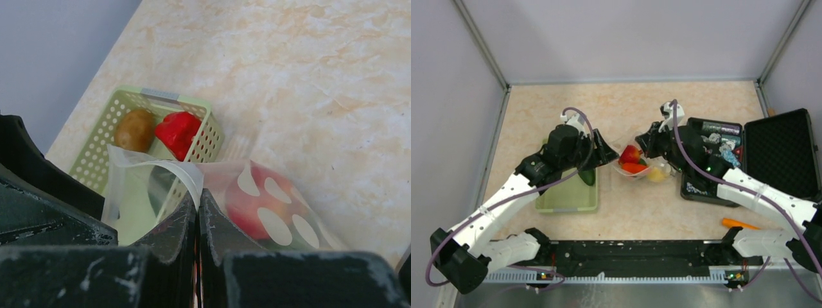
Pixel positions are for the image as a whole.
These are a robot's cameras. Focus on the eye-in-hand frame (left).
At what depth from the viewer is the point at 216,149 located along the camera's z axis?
436mm

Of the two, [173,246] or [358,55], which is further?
[358,55]

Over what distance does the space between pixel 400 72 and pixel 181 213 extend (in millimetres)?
410

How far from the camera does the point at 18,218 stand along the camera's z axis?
0.156 metres

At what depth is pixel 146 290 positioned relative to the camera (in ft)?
0.115

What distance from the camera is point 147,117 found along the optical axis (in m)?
0.491

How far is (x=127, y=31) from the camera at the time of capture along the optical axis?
69.4 cm

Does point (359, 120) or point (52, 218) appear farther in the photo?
point (359, 120)

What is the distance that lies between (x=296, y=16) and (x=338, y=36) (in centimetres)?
9.2

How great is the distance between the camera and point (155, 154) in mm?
499

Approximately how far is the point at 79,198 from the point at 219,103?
31.2 centimetres

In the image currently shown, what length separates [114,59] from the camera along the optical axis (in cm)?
67.2

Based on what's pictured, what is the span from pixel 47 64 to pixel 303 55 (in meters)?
0.561

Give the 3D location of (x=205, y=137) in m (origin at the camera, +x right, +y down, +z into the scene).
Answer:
(0.001, -0.024, 0.404)

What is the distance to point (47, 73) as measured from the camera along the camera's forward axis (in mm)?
647

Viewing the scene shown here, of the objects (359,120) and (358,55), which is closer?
(359,120)

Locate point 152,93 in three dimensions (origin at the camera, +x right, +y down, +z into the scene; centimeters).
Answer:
(-8.4, -9.6, 44.3)
